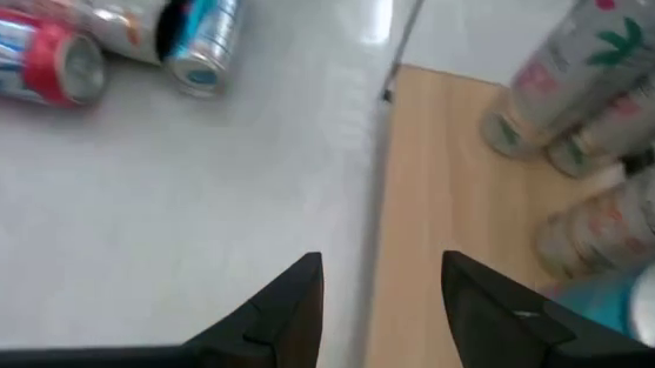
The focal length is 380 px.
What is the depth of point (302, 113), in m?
0.366
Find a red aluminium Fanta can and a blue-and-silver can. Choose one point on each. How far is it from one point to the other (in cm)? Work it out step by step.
Red aluminium Fanta can: at (37, 62), depth ≈ 27.7 cm
Blue-and-silver can: at (199, 59), depth ≈ 31.1 cm
Offset across the image ≈ 10.8 cm
Depth offset = 31.1 - 27.7 = 3.4 cm
Distance = √(offset across the image² + depth offset²) = √(10.8² + 3.4²) = 11.3 cm
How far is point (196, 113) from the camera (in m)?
0.349
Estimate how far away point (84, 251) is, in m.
0.297
